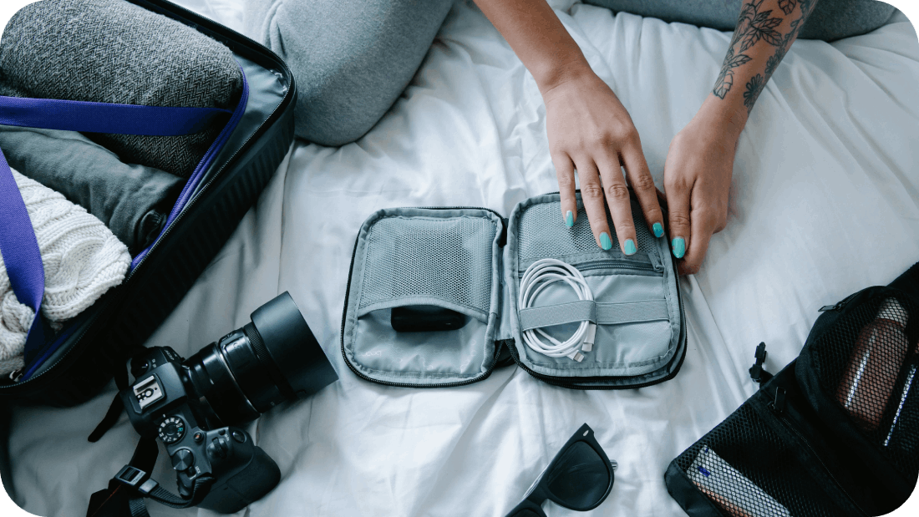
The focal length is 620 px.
- closest to cam between the camera lens at [261, 363] and the spot at [466, 98]?
- The camera lens at [261, 363].
- What distance separates the sunglasses lens at [579, 478] from the camera?
- 0.489 metres.
- How far from the camera would you say the gray electronics organizer pouch at [490, 293] is?
- 0.553 metres.
- distance camera the small black device at [425, 319]
- 0.532 metres.
- Could you estimate how far the white coiled cable at [533, 289] is from the camera?
- 0.539 metres.
